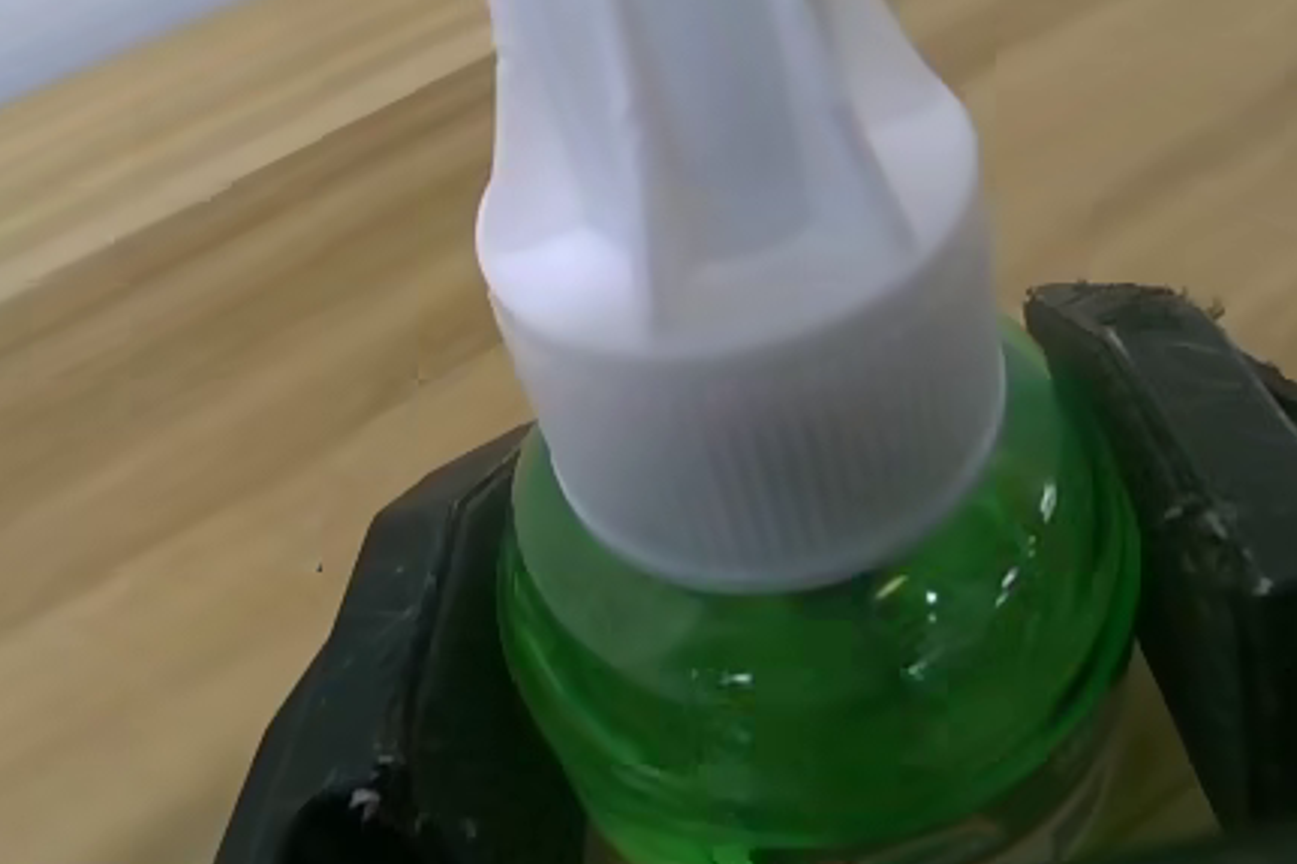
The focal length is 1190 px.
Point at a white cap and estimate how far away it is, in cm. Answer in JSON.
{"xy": [738, 233], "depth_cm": 5.9}
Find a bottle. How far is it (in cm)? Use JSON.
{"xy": [817, 564], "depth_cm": 6.6}
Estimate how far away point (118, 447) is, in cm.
14.4
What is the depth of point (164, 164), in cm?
19.9
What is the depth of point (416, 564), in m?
0.075
